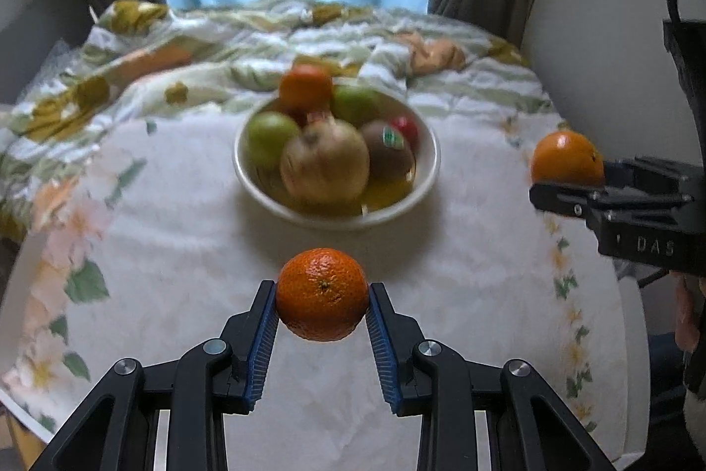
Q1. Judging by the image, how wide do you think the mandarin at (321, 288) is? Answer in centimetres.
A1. ~3.3 cm

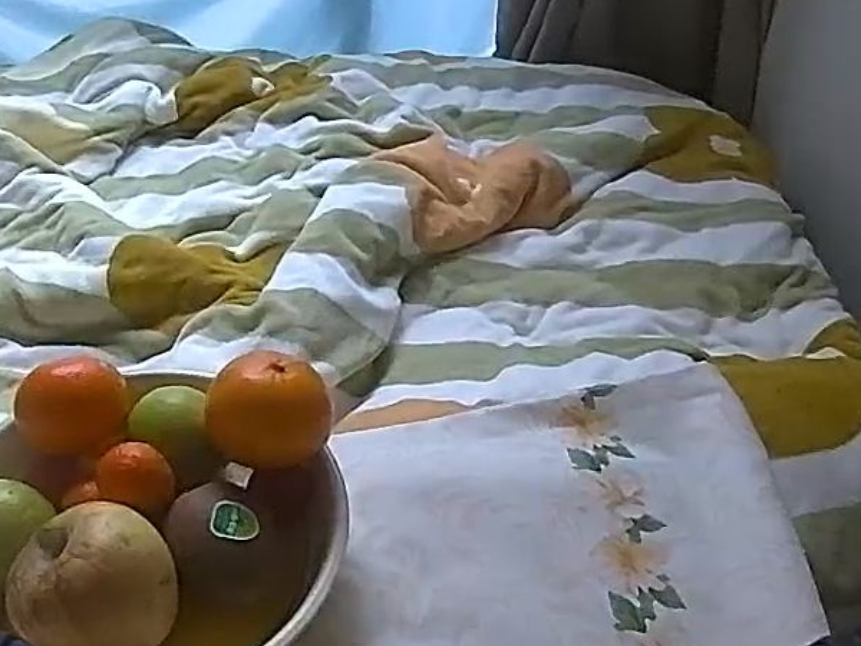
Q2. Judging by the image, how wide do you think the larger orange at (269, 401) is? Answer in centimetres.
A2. ~5.7 cm

